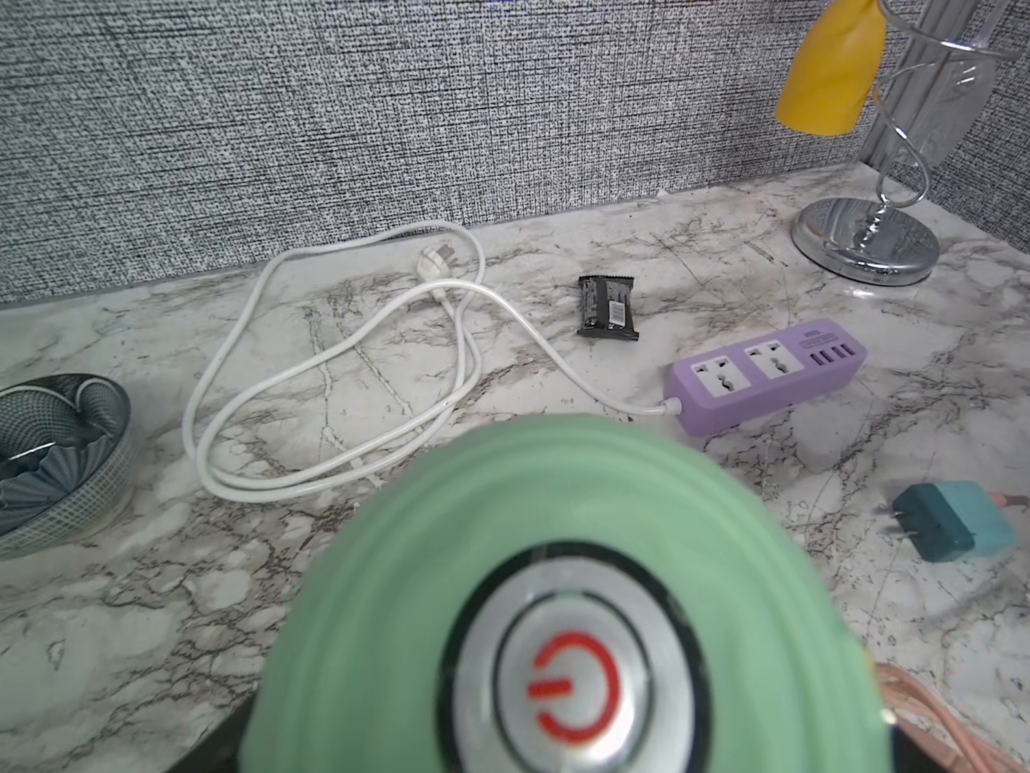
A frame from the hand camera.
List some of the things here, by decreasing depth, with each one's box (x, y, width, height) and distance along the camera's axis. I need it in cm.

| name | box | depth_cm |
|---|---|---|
| yellow table lamp | [775, 0, 240, 286] | 41.4 |
| small black packet | [577, 275, 62, 66] | 38.3 |
| purple power strip | [665, 319, 203, 117] | 31.4 |
| teal charger plug | [892, 481, 124, 81] | 25.8 |

